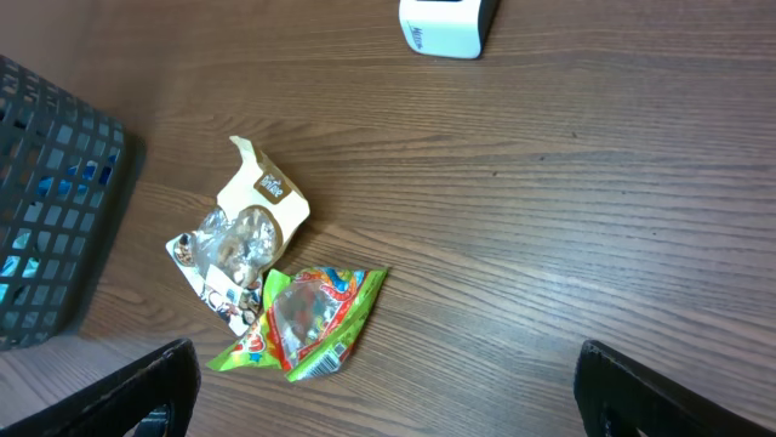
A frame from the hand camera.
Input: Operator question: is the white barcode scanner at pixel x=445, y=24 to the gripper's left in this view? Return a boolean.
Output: False
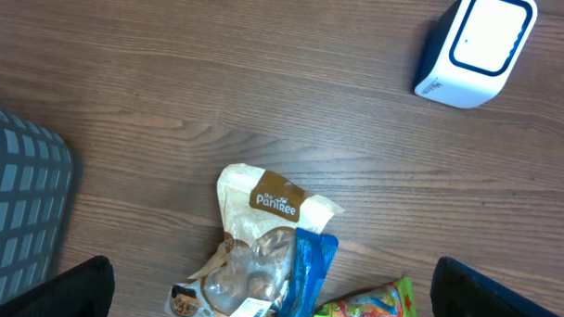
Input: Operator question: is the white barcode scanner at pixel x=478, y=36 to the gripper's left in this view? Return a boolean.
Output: False
